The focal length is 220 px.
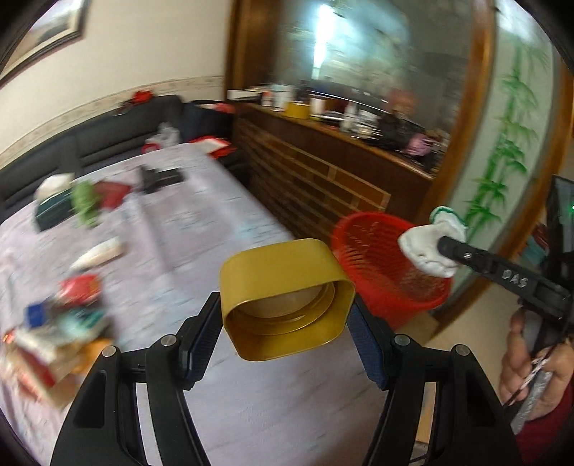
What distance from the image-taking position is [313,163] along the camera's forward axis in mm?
752

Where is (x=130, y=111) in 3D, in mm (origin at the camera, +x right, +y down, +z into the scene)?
(-1029, -839, 1001)

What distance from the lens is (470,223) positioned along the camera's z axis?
0.501 meters

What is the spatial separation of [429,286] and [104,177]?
82.6 centimetres

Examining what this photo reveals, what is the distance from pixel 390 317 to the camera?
0.851 feet

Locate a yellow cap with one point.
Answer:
[287,298]

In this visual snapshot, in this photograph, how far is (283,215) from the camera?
1021mm

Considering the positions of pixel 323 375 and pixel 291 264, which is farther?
pixel 323 375

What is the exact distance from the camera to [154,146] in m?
1.065

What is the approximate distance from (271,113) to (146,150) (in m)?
0.822

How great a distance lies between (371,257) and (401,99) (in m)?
0.546

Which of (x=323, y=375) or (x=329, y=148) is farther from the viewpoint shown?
(x=329, y=148)

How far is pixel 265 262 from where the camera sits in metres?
0.100

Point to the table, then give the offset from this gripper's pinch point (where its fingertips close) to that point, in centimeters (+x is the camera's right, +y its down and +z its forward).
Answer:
[201, 229], offset (-14.3, -4.9, 22.5)

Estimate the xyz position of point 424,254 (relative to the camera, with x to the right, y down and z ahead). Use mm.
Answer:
(130, 15, 177)

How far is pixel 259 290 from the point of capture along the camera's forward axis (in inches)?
3.48

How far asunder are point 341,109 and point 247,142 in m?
0.544

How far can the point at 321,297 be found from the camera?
12.9cm

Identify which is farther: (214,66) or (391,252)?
(214,66)
